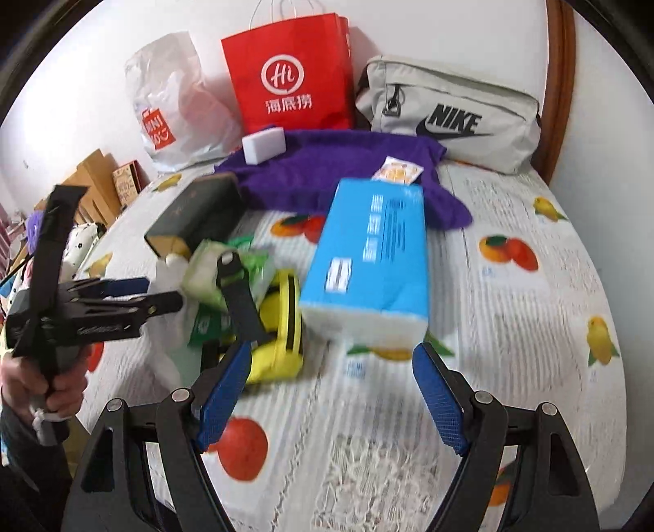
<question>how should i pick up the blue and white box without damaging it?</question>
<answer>grip it evenly on opposite sides and don't squeeze too hard, so it doesn't get crushed.</answer>
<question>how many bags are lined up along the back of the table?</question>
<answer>there are three bags along the back.</answer>
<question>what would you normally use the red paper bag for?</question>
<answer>it's normally used for carrying shopping or gifts.</answer>
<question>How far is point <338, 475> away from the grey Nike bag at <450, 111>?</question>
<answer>~48.8 cm</answer>
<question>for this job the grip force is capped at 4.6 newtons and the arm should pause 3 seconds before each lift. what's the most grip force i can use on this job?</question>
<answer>you can use up to 4.6 newtons of grip force.</answer>
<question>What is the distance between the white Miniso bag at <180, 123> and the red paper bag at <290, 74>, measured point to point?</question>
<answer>~23.4 cm</answer>
